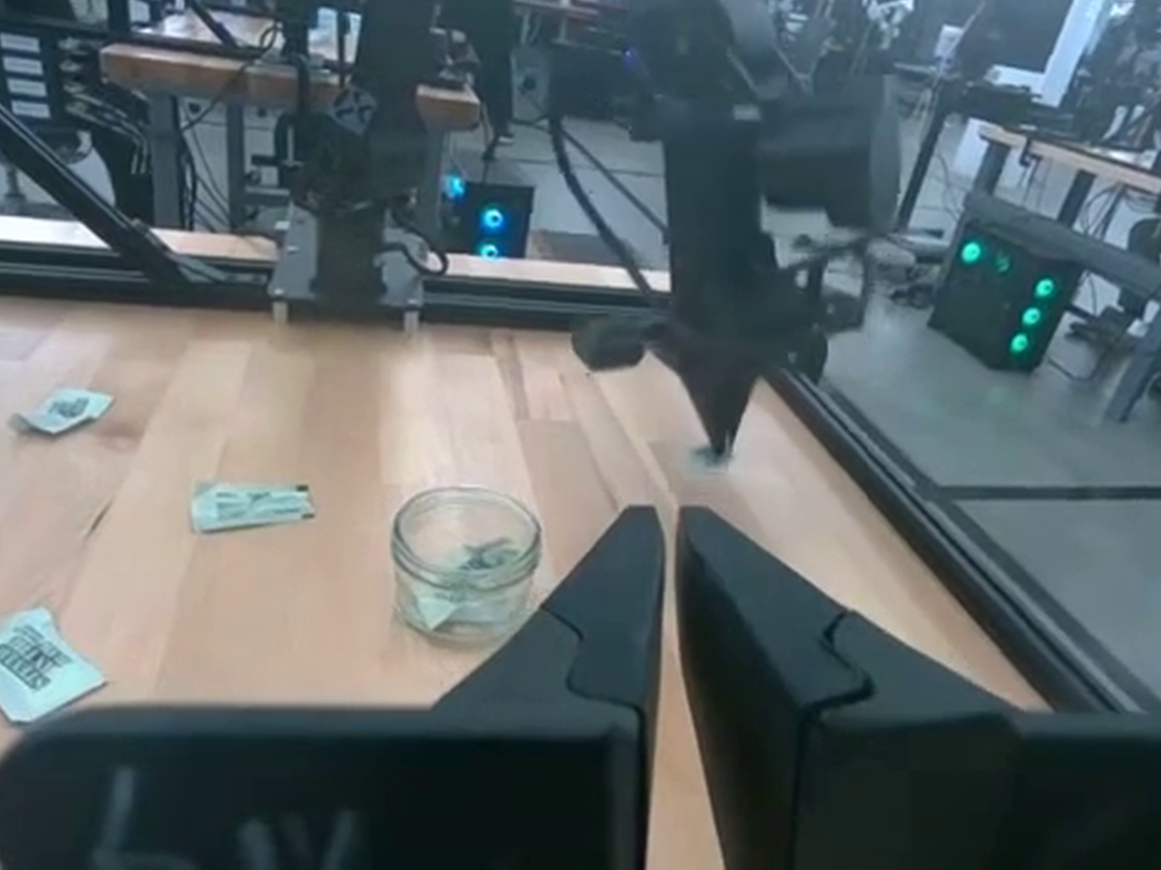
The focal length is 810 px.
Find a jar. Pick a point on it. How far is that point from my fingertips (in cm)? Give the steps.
Where the fingertips would meet: pixel (665, 558), depth ≈ 10.9 cm
Jar: pixel (466, 533), depth ≈ 39.8 cm
Ahead = object depth - fingertip depth = 39.8 - 10.9 = 28.9 cm
Right of the fingertips ≈ -7.0 cm
Down from the fingertips ≈ 3.7 cm
Distance = √(ahead² + right² + down²) = √(28.9² + (-7.0)² + 3.7²) = 30.0 cm
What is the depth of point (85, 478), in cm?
44.8
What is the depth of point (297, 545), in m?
0.43
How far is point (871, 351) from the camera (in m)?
3.34
